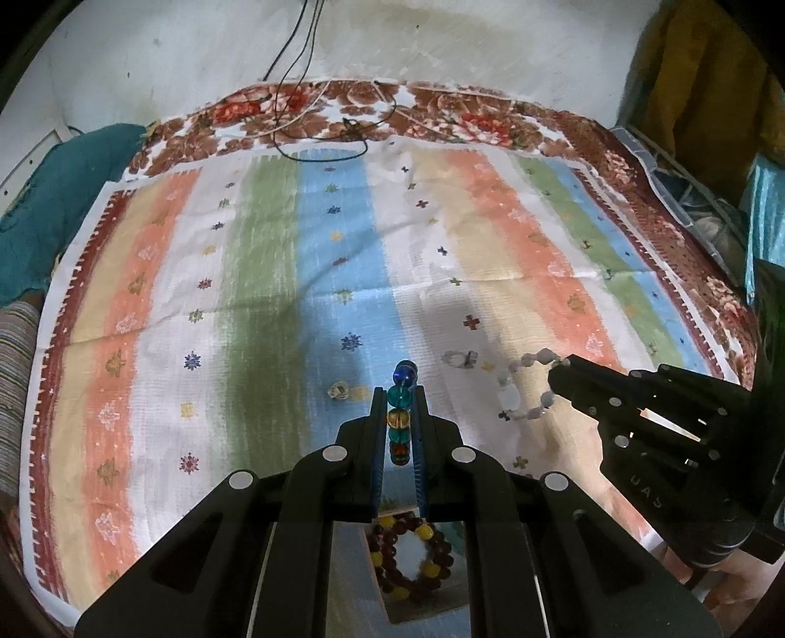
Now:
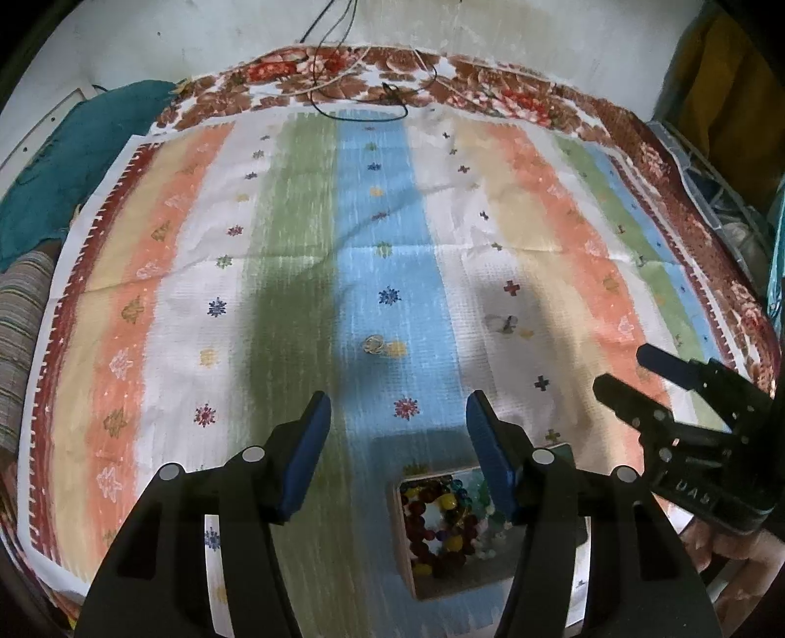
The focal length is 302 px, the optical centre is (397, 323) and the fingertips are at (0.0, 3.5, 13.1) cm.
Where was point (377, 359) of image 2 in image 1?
[342, 405]
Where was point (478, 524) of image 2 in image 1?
[452, 552]
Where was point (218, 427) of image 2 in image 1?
[202, 475]
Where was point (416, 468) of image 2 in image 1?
[387, 504]
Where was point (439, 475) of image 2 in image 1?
[411, 510]
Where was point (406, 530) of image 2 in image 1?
[382, 559]
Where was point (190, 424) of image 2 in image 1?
[177, 472]
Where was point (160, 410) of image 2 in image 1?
[148, 460]
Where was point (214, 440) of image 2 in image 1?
[199, 488]
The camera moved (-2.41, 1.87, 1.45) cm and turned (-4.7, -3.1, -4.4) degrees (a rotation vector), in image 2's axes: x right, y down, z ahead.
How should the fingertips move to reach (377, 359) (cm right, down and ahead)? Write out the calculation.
Same point in image 1: (342, 405)
Lens distortion: too large to triangulate
Estimated depth ≈ 27.9 cm
Right of the camera = (x − centre x) × depth ÷ focal length = (377 − 397) × 27.9 ÷ 302 = -1.8 cm
Down from the camera = (y − centre y) × depth ÷ focal length = (359 − 323) × 27.9 ÷ 302 = 3.3 cm
From the fingertips = (right, down, depth) − fingertips = (-1.8, 3.3, 27.9) − (0.0, 3.5, 13.1) = (-1.8, -0.2, 14.8) cm
Between the fingers? no
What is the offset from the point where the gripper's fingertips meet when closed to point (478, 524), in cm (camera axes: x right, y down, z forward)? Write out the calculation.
Same point in image 1: (452, 552)
Lens distortion: too large to triangulate
Estimated depth ≈ 20.8 cm
Right of the camera ≈ 6.8 cm
Down from the camera ≈ 17.0 cm
From the fingertips = (right, down, depth) − fingertips = (6.8, 17.0, 20.8) − (0.0, 3.5, 13.1) = (6.8, 13.5, 7.7) cm
Between the fingers? no
